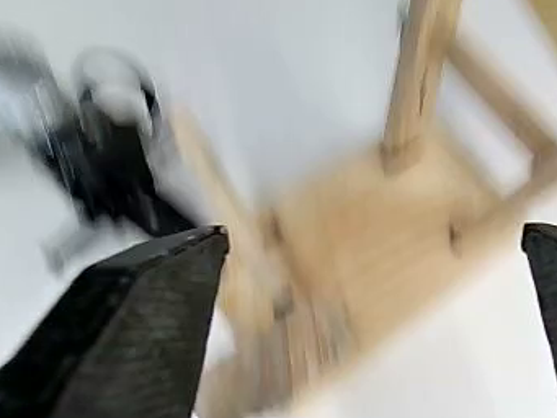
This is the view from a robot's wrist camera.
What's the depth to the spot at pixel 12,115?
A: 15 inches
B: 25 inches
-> A
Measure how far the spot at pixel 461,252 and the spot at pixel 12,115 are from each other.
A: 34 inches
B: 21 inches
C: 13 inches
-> C
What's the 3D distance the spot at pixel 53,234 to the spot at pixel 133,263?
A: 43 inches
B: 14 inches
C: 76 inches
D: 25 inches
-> B
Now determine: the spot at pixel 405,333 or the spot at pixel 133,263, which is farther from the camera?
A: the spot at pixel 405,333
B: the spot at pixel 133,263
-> A
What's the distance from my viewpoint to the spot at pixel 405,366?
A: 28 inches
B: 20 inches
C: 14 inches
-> C
